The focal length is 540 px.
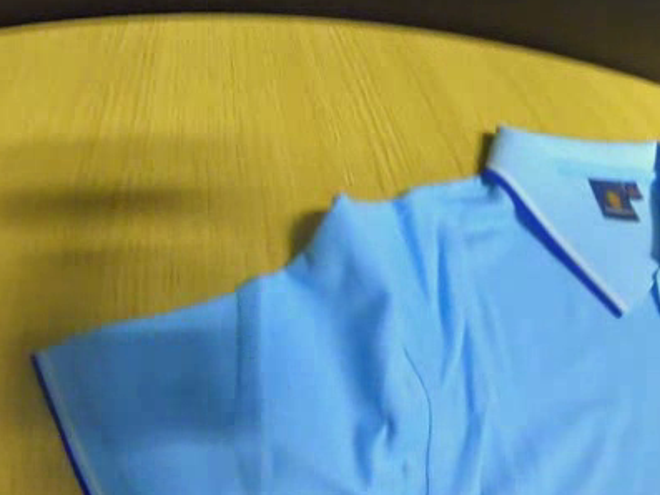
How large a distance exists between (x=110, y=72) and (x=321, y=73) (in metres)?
0.122

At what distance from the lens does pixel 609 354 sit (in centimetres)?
21.3

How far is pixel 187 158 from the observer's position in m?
0.240

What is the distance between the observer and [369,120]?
0.282m

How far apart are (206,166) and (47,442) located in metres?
0.151

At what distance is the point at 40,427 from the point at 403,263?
0.150 meters

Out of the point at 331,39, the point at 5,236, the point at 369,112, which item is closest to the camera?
the point at 5,236

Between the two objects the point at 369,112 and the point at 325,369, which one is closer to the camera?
the point at 325,369

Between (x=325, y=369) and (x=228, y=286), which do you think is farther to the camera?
(x=228, y=286)

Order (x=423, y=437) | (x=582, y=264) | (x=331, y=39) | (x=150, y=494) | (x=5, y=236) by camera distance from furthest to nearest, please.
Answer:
(x=331, y=39), (x=582, y=264), (x=5, y=236), (x=423, y=437), (x=150, y=494)

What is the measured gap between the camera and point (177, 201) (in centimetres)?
22.3

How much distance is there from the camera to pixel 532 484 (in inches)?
6.58

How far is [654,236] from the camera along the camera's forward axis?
27.2cm

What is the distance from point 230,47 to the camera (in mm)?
305

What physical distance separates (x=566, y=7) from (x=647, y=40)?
9.5cm

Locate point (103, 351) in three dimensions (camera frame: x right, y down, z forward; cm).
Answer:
(-7.5, 3.8, 16.2)

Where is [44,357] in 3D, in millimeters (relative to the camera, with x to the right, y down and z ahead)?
(-95, 40, 155)

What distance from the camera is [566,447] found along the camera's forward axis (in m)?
0.180

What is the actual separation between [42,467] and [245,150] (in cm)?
18.0

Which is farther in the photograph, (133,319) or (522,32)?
(522,32)

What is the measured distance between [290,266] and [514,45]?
309 mm

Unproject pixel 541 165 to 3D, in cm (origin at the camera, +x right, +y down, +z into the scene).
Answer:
(11.7, -5.5, 27.8)

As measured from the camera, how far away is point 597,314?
22.6 cm
